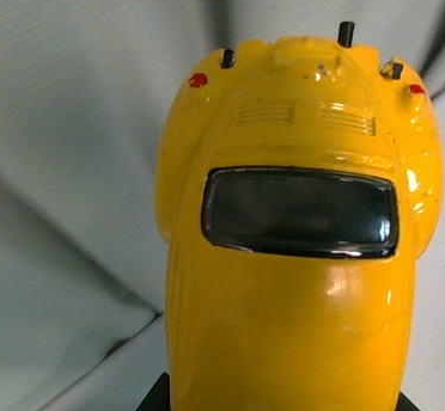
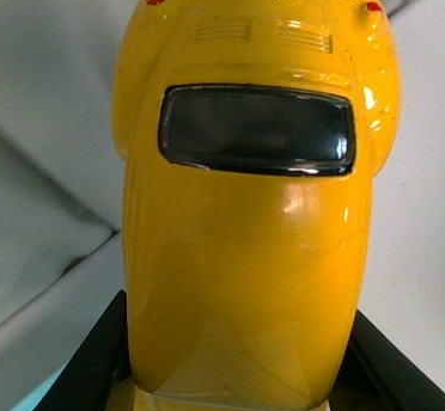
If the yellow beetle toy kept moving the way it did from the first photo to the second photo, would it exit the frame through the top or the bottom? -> The top.
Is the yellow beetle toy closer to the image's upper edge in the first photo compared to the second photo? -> No.
